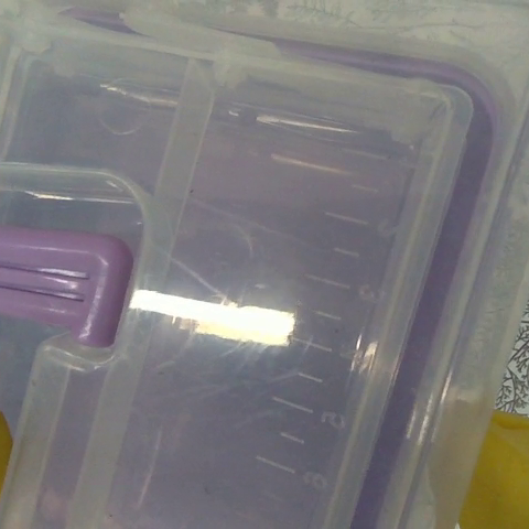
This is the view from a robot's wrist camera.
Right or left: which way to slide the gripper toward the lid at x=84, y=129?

left

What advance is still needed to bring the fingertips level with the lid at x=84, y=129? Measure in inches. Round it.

6 in

